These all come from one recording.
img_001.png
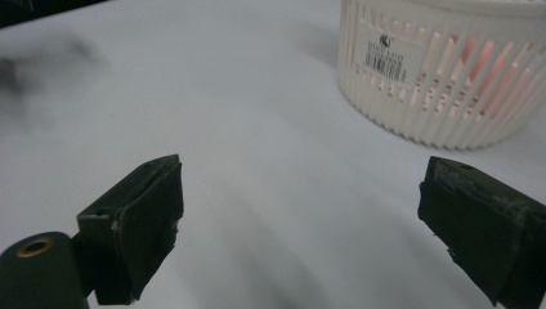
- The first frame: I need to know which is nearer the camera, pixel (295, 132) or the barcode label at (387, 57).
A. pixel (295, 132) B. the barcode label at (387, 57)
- B
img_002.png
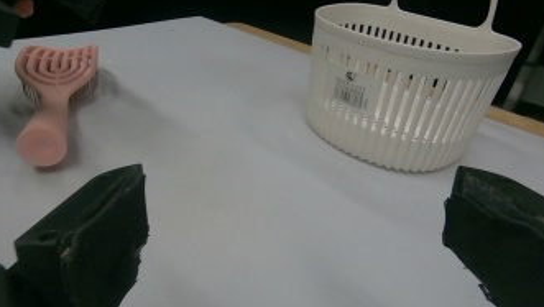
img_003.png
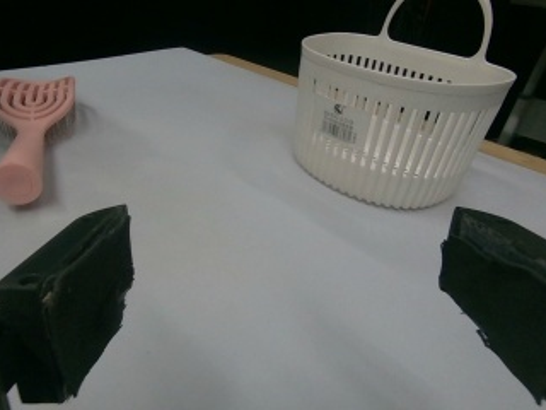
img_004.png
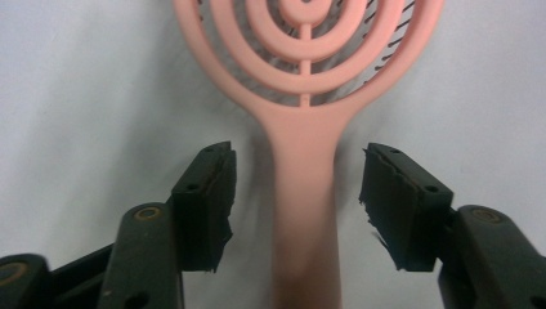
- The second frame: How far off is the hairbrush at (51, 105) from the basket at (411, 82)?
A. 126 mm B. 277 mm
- B
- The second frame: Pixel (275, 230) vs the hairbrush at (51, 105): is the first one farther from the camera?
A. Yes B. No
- B
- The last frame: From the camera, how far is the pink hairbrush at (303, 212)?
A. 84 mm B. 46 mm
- A
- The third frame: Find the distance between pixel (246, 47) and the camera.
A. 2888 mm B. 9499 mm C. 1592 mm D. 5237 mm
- C
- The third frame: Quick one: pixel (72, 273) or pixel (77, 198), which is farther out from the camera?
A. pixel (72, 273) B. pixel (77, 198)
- B
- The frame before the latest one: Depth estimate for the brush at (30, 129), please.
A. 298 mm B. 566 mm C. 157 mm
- A
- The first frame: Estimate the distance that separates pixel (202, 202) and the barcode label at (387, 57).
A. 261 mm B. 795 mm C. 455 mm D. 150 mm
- D
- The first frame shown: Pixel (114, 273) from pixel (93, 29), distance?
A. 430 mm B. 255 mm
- A
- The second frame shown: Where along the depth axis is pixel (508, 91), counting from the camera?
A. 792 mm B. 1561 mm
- B
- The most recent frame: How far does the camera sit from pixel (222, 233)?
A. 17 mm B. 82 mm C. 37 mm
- B
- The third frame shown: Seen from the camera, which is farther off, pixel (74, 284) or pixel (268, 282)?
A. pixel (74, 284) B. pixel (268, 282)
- B
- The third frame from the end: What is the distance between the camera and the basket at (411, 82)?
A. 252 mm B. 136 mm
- A
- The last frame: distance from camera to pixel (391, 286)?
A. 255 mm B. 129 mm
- B
